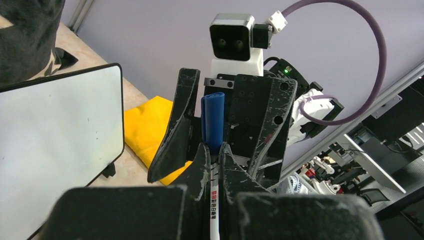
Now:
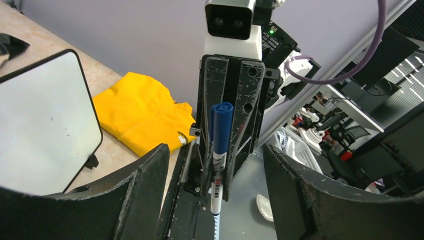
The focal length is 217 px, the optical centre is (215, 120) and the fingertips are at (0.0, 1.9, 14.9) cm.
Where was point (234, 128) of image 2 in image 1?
[262, 137]
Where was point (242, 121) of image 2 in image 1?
[270, 131]
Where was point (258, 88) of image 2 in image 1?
[290, 102]
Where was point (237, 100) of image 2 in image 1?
[267, 112]
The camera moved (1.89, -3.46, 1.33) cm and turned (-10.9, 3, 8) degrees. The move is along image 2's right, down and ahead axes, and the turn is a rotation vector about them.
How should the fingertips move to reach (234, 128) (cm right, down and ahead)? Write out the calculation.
Same point in image 1: (262, 137)
Lens distortion: small
Without the rotation = (262, 137) rotated by (10.9, -3, -8) degrees = (249, 90)
Parallax in y = 90 - 128 = -38 px
Pixels from centre = 90 - 120 = -30 px
Depth = (focal length × move down - pixels from centre × move ahead) / parallax = (217 × (-3.46) - (-30) × 1.33) / (-38) = (-750.82 - (-39.9)) / (-38) = -710.92 / (-38) = 18.7 cm
Right of the camera = (x - centre x) × depth / focal length = (234 - 215) × 18.7 / 217 = 1.6 cm
Down from the camera = (y - centre y) × depth / focal length = (128 - 120) × 18.7 / 217 = 0.7 cm
From the fingertips = (right, down, depth) - fingertips = (1.6, 0.7, 18.7) - (0.0, 1.9, 14.9) = (1.6, -1.2, 3.8) cm
Between the fingers? no
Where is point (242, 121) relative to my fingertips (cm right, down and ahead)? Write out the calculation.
Same point in image 1: (270, 131)
Lens distortion: small
Without the rotation = (270, 131) rotated by (10.9, -3, -8) degrees = (257, 83)
Parallax in y = 83 - 121 = -38 px
Pixels from centre = 83 - 120 = -37 px
Depth = (focal length × move down - pixels from centre × move ahead) / parallax = (217 × (-3.46) - (-37) × 1.33) / (-38) = (-750.82 - (-49.21)) / (-38) = -701.61 / (-38) = 18.5 cm
Right of the camera = (x - centre x) × depth / focal length = (242 - 215) × 18.5 / 217 = 2.3 cm
Down from the camera = (y - centre y) × depth / focal length = (121 - 120) × 18.5 / 217 = 0.1 cm
From the fingertips = (right, down, depth) - fingertips = (2.3, 0.1, 18.5) - (0.0, 1.9, 14.9) = (2.3, -1.8, 3.6) cm
Between the fingers? no
